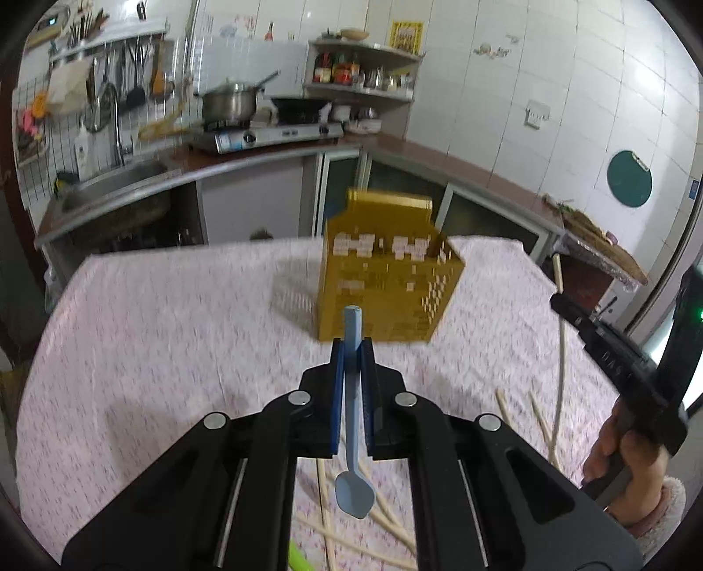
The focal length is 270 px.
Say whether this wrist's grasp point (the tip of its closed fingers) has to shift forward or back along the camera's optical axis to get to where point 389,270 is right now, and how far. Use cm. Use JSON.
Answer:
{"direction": "forward", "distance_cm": 14.3}

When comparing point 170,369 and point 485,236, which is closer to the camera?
point 170,369

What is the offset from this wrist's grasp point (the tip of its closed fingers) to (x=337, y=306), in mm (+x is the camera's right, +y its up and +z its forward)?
(-15, 5, 170)

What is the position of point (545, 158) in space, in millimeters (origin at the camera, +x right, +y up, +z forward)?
(1173, 732, 1206)

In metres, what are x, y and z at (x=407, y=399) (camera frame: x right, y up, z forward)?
(0.018, -0.037, 0.078)

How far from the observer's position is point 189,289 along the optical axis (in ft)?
1.167

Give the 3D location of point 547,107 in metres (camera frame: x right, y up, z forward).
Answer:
(1.159, 1.021, 1.037)

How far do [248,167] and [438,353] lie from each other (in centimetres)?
98.6

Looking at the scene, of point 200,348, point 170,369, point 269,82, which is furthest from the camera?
point 269,82

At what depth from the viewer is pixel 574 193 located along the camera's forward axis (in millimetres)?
1164

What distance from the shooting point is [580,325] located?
16.3cm

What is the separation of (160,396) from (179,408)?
1.12 inches

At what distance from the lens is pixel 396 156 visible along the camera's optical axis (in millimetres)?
1273

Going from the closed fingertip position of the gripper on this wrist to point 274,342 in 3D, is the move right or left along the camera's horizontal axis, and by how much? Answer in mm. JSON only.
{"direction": "left", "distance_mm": 93}

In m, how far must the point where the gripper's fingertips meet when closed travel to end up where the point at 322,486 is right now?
0.171

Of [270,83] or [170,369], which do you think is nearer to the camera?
[170,369]

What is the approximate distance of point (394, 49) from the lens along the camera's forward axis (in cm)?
125.1

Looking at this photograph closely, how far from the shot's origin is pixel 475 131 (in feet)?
4.670

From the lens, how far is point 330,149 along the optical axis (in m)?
1.194

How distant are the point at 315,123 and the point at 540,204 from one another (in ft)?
4.082

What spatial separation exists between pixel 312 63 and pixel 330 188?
0.969 m

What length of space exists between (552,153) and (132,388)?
1944 mm

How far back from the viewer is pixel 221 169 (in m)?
0.811

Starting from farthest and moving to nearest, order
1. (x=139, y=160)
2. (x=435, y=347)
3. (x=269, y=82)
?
(x=269, y=82) → (x=139, y=160) → (x=435, y=347)

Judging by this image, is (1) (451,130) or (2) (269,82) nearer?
(2) (269,82)

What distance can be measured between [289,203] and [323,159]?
27.3 centimetres

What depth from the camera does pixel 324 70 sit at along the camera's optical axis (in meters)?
1.376
